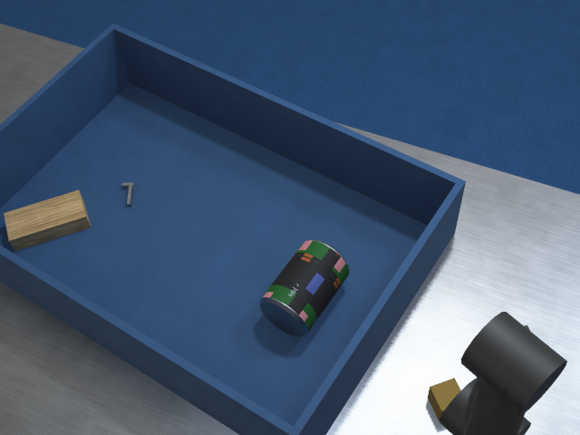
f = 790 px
What is the distance between the camera and the block located at column 46, row 220? Answer in a sentence. I'd estimate 113.0 centimetres.
What is the distance between the camera and the cube located at column 442, row 395? Answer in a sentence. I'd estimate 94.8 centimetres.
What is the distance between the camera and the can located at column 304, row 287? Answer in a sentence. I'd estimate 99.5 centimetres.
What is the distance between the camera and the surface at column 354, row 268? Answer in a sentence. I'd estimate 109.1 centimetres.
